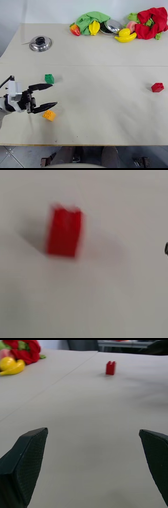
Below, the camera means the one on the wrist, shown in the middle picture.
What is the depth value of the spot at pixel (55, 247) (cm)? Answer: Looks like 21.9 cm.
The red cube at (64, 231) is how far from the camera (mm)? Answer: The red cube at (64, 231) sits about 207 mm away.
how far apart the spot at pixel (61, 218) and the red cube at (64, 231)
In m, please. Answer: Around 0.011 m.
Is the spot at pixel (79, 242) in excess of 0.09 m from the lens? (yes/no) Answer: Yes
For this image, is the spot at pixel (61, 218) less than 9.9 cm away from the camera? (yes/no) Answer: No
